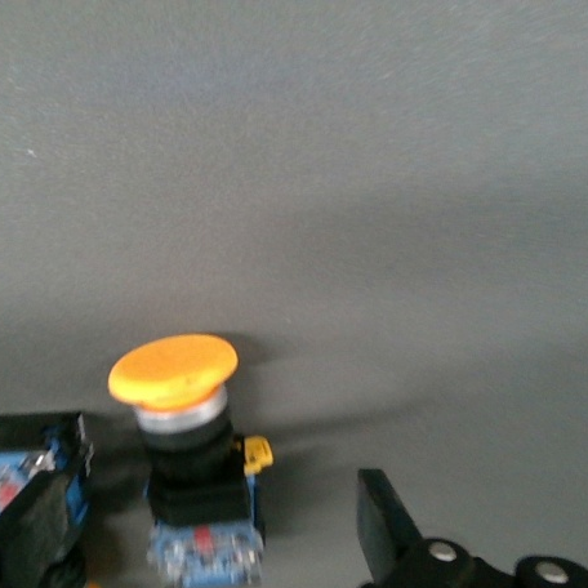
The true width of the yellow cap seen at (169, 374) is 3.9 centimetres.
